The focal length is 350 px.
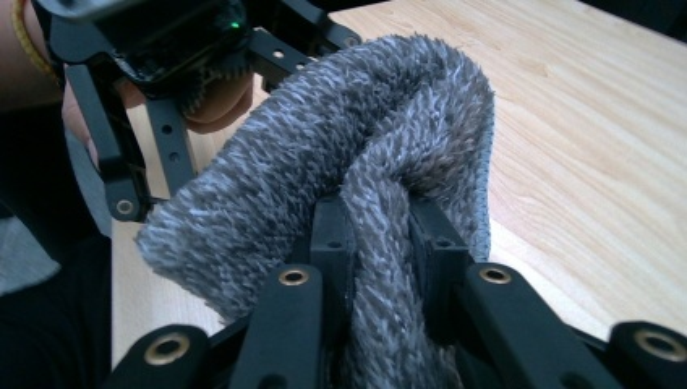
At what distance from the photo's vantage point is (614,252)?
0.730 feet

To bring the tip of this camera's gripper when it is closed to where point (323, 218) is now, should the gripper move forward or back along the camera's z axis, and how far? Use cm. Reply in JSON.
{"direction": "back", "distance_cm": 2.8}

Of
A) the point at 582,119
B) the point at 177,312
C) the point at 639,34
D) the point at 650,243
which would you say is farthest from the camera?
the point at 639,34

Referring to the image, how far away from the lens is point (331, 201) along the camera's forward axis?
0.09 metres

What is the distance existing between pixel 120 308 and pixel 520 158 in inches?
11.86

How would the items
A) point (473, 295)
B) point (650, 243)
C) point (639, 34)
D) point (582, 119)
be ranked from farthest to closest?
1. point (639, 34)
2. point (582, 119)
3. point (650, 243)
4. point (473, 295)

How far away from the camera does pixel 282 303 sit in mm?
61

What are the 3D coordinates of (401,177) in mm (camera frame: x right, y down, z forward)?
(15, -5, 89)

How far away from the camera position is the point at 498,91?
1.130 ft

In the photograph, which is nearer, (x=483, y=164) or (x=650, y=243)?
(x=483, y=164)

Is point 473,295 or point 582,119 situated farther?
point 582,119

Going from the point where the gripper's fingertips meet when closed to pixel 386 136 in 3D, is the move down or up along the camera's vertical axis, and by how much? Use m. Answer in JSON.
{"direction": "up", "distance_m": 0.023}

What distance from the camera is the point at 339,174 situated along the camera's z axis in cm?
9.3

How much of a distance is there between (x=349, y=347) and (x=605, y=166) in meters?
0.29

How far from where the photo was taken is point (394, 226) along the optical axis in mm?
83

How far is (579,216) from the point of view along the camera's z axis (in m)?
0.24

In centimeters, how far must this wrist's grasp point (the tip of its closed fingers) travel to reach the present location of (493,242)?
15.1

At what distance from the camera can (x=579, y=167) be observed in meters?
0.27

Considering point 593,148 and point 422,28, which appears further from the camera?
point 422,28

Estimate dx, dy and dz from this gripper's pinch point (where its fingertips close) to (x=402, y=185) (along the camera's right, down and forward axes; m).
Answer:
(0.006, -0.011, -0.023)

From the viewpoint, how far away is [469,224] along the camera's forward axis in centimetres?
10.0

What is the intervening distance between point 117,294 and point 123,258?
26 mm

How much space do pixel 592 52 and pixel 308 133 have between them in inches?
17.41

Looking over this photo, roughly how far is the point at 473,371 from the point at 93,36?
0.15 meters

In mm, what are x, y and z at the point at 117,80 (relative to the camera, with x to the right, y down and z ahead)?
(-86, -44, 134)

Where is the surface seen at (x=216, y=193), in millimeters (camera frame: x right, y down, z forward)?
(-30, 0, 83)

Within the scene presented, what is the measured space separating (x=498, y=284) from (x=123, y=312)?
0.22 meters
